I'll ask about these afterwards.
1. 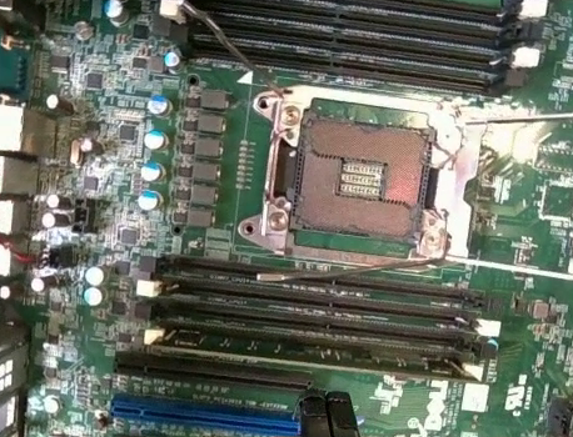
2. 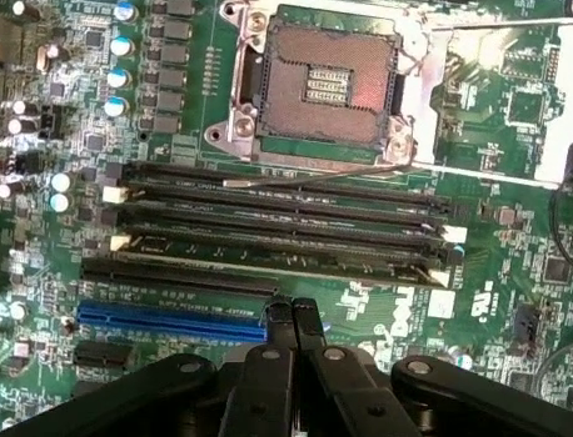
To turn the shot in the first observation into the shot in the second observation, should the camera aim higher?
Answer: No
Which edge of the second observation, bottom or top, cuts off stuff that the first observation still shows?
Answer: Top
